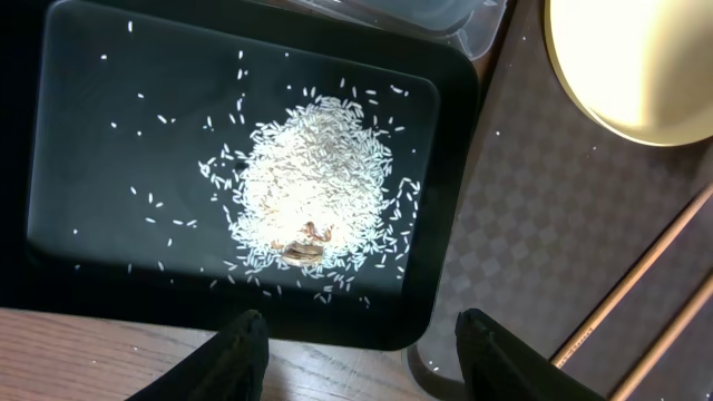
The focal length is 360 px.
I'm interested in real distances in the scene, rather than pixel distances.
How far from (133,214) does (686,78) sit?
39.7cm

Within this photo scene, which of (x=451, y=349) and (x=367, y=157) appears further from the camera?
(x=451, y=349)

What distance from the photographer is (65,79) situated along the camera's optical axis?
0.706ft

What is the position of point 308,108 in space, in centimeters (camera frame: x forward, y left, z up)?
(23.5, 3.4, 6.0)

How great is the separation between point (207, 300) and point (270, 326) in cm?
4.6

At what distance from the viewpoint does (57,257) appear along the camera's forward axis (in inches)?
9.02

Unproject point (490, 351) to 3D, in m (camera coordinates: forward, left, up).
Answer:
(0.073, -0.027, -0.031)

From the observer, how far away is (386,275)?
259 mm

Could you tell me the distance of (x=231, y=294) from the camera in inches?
9.64

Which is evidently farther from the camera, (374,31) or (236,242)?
(236,242)

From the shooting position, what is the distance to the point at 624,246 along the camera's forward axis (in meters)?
0.276

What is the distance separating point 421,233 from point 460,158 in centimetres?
6.0

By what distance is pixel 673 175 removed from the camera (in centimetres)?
27.3

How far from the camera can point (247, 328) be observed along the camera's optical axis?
8.2cm

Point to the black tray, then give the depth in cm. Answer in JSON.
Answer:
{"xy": [67, 134], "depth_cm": 22.0}

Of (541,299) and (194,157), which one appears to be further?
(541,299)

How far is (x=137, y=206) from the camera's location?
0.756 feet

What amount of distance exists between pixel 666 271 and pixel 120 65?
1.371 ft
